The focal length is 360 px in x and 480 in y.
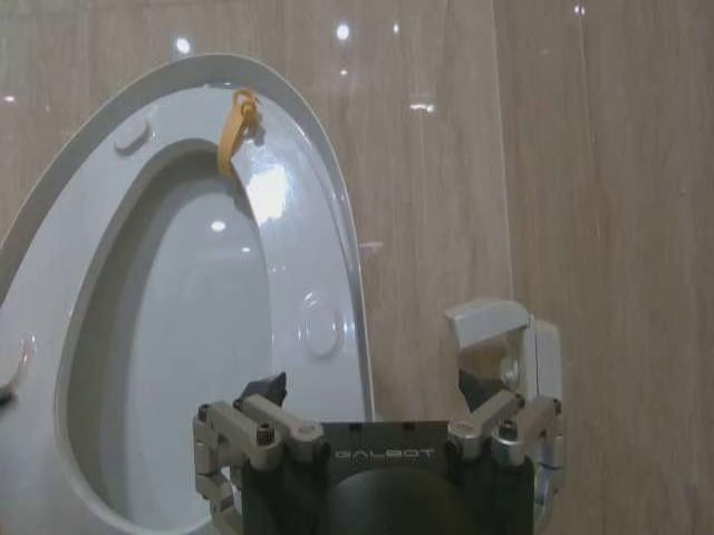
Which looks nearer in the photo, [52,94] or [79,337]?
[79,337]

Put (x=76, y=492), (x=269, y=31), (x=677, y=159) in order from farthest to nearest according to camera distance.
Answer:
(x=269, y=31) > (x=677, y=159) > (x=76, y=492)

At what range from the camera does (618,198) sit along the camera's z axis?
46.7 centimetres

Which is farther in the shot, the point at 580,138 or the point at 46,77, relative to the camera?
the point at 46,77

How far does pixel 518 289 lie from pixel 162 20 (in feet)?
2.510

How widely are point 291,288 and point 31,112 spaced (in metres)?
0.707

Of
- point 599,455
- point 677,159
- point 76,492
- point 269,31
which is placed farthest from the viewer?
point 269,31

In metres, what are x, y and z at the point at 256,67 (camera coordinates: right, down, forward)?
(-0.126, -0.186, 0.439)

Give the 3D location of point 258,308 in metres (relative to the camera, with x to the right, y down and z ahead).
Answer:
(-0.108, 0.029, 0.386)

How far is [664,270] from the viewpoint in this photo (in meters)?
0.400

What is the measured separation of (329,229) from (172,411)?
216 mm

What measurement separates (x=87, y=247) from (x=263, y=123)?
202 millimetres

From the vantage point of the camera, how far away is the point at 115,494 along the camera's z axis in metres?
0.343

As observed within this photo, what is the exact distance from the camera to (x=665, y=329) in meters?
0.402

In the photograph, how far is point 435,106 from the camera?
66.4 cm

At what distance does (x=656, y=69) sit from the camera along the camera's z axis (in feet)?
1.308

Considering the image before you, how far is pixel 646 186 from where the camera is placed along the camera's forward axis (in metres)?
0.419

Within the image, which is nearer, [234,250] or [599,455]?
[234,250]

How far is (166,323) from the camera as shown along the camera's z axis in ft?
1.270

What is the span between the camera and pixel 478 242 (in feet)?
2.068

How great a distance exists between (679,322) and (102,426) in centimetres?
60.1

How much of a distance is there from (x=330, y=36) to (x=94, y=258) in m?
0.508

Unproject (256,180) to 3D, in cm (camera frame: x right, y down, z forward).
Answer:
(-10.8, -7.2, 37.6)
